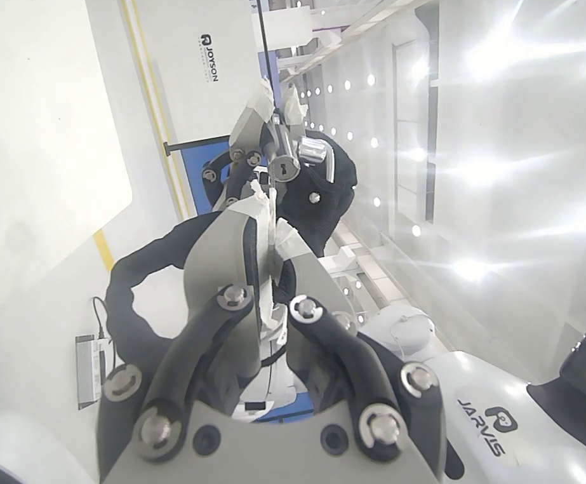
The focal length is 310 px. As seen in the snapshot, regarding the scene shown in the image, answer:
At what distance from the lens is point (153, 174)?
105.41 inches

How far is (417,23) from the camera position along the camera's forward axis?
4440 mm

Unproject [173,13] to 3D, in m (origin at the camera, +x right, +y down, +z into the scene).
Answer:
(-0.997, -1.899, 2.337)

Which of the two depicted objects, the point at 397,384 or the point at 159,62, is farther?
the point at 159,62

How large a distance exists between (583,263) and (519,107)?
72.81 inches

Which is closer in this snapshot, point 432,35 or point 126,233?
point 126,233

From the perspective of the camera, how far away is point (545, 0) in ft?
9.332

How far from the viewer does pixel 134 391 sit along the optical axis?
0.070 meters

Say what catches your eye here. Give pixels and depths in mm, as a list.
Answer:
- chrome lock [286,168]: 167 mm

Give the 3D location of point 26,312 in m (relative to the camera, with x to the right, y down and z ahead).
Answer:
(-0.920, 0.248, 0.978)

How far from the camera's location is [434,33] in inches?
165.51

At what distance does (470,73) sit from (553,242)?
2.315m

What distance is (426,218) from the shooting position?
17.129ft

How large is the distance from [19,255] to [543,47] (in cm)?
446.8

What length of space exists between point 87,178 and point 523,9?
4.522 metres

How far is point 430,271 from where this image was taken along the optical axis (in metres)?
5.386

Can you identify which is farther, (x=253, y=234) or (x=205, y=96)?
(x=205, y=96)

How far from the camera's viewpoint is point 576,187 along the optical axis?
3089 mm
